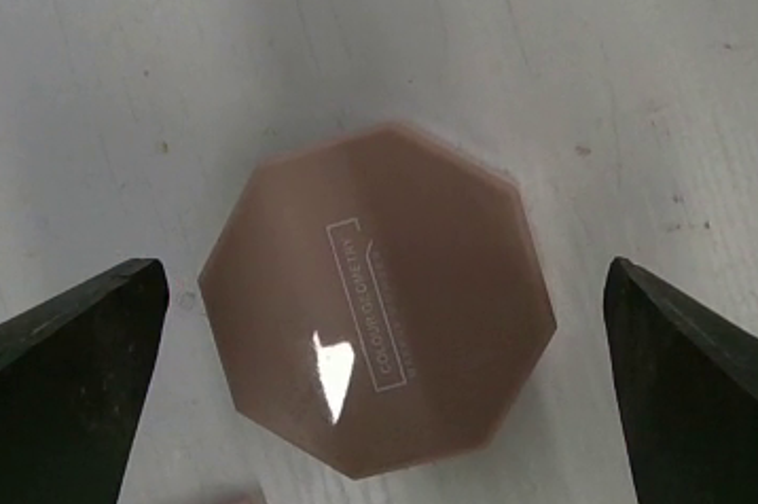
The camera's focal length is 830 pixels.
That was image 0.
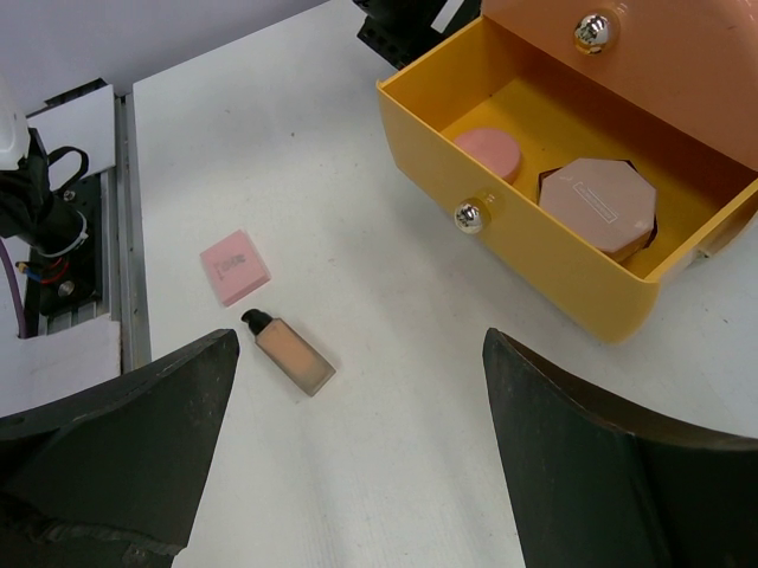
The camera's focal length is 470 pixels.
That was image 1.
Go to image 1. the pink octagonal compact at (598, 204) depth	26.9 cm.
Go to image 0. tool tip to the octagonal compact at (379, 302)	0.4 cm.
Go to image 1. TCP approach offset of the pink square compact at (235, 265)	24.4 cm.
